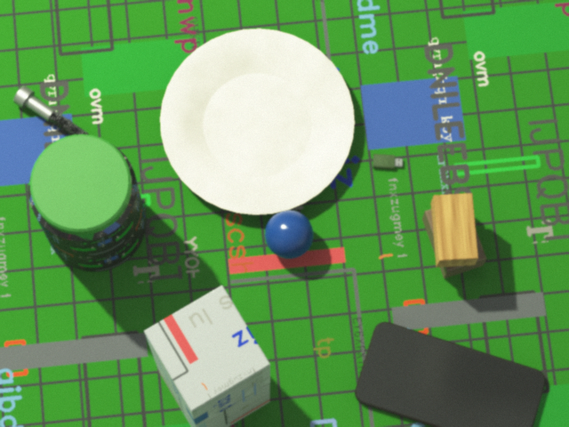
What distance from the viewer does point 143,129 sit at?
159.5cm

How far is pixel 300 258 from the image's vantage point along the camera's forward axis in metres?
1.568

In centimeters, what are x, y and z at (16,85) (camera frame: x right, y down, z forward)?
(-24.5, -11.6, 160.4)

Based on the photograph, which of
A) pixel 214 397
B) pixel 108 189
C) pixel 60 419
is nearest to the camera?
pixel 214 397

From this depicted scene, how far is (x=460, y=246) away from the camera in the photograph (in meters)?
1.510

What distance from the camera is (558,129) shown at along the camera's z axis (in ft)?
5.248

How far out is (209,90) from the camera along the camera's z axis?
1.598 m

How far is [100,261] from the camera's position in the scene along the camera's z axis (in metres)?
1.522

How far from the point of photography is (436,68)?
161.3cm

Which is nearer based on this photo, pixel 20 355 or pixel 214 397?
pixel 214 397

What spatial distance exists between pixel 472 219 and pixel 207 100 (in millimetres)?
268

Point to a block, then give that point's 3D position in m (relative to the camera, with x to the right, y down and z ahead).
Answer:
(454,229), at (0.147, 0.014, 1.514)

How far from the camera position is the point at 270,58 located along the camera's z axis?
1603 mm

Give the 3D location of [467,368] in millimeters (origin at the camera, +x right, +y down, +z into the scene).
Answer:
(160, 136, 1537)

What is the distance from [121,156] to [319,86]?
23.7cm

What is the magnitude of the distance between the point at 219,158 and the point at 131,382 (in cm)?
21.6

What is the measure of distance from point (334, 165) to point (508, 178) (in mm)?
158

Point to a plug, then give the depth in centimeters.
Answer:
[386, 161], 158.5 centimeters
